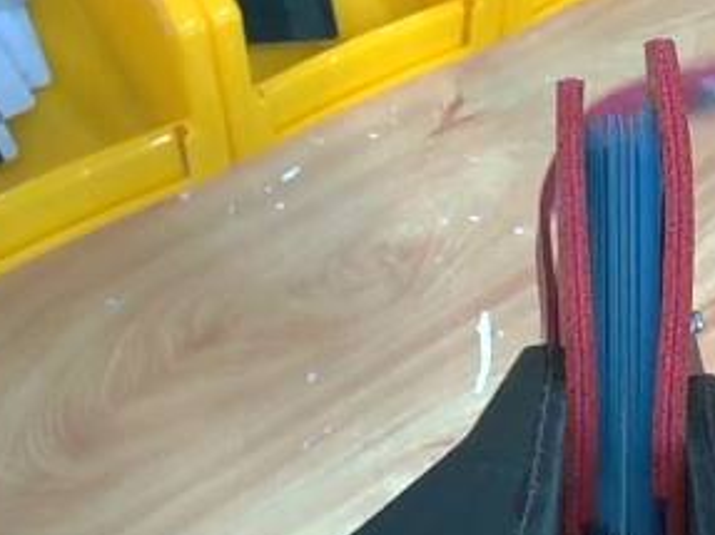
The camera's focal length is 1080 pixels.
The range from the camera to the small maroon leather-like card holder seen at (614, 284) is 12.1 centimeters.
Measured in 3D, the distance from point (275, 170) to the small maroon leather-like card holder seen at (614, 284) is 32.0 centimeters.
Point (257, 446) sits 41.9 centimeters from the camera.
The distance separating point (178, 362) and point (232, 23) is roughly 12.8 centimeters.
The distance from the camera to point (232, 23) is 35.3 centimeters.
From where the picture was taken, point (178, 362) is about 41.4 centimeters away.
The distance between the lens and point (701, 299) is 49.5 centimeters.
